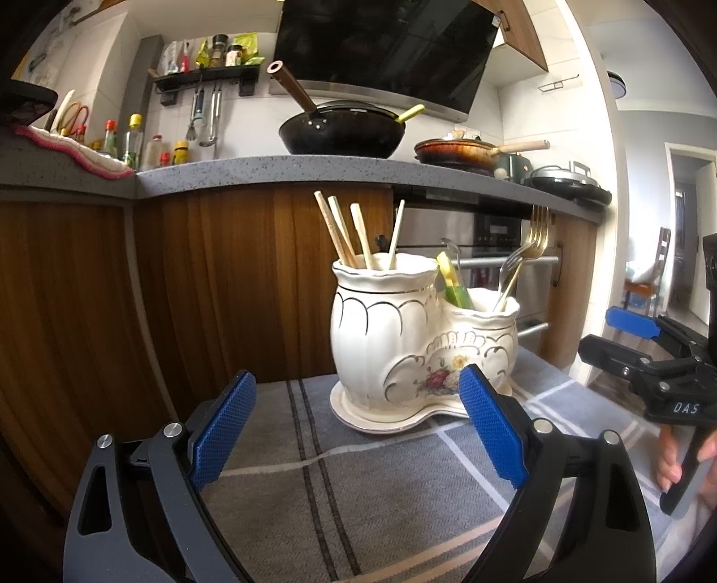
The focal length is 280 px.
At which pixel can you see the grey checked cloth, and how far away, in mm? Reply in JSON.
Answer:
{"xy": [386, 502], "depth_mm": 159}

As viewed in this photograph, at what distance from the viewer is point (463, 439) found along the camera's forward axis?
21.9cm

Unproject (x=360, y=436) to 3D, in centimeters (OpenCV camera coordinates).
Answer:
(0.1, 12.8, 23.1)

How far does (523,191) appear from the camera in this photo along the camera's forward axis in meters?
0.576

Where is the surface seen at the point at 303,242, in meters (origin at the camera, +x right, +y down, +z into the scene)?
(-0.093, -0.090, 0.451)

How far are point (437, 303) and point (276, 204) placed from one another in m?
0.323

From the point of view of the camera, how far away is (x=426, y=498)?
0.161m

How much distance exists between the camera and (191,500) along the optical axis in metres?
0.042

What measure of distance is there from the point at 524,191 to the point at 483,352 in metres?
0.584

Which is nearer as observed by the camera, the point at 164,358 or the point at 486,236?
the point at 164,358

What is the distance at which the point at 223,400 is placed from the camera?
0.083 metres

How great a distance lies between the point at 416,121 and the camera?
103.5 centimetres

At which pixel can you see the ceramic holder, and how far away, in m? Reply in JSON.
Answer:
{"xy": [421, 341], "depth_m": 0.197}

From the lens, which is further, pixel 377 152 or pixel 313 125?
pixel 377 152

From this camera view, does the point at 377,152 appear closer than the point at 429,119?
Yes

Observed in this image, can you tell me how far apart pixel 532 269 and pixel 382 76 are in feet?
2.950

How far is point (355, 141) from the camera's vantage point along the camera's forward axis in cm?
61.3

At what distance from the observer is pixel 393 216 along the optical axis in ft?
1.647
